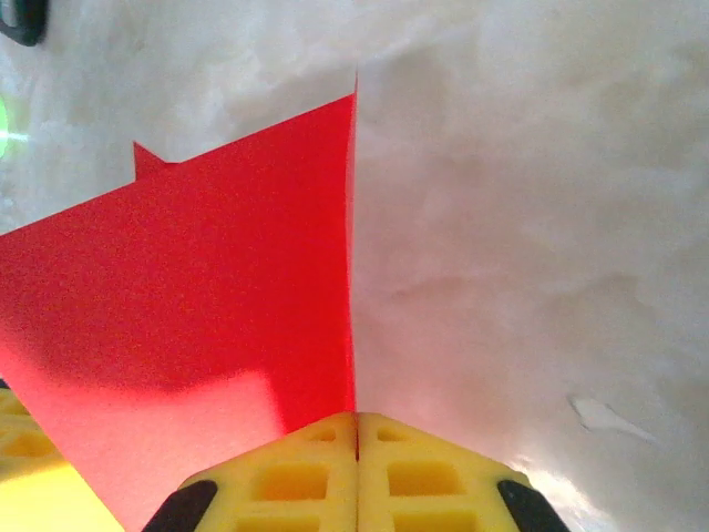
The z-distance from the camera to point 259,261 is 109 millimetres.
The 3D distance between point 674,34 and point 485,106 comes to 37 millimetres.
From the camera, point 485,106 is more distant than point 674,34 by 22 millimetres.
The distance between the lens and point 243,498 is 60 millimetres.
Comparing point 147,378 and point 75,135, the more distant object is point 75,135.
By my estimate, point 406,150 is 117 millimetres from the camera.
